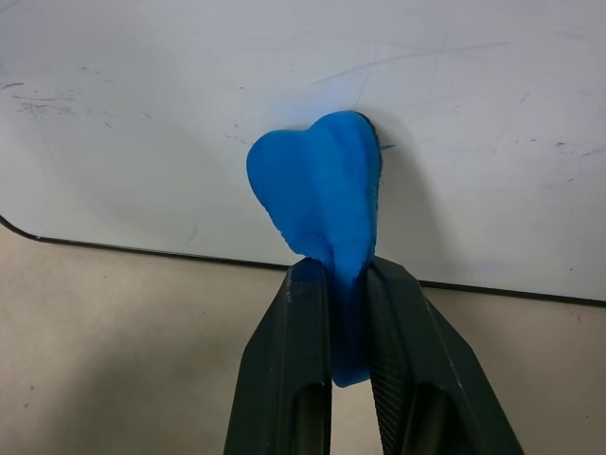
Distance from camera: which is greater, pixel (73, 343) or pixel (244, 47)?
Answer:
pixel (73, 343)
Which one is closer to the lens, pixel (165, 358) or the blue eraser at (316, 195), in this image?
Answer:
the blue eraser at (316, 195)
closer one? pixel (26, 127) / pixel (357, 138)
Answer:
pixel (357, 138)
Could you check if pixel (54, 172) is closer to the camera than 61 mm? (Y/N)
Answer:
N
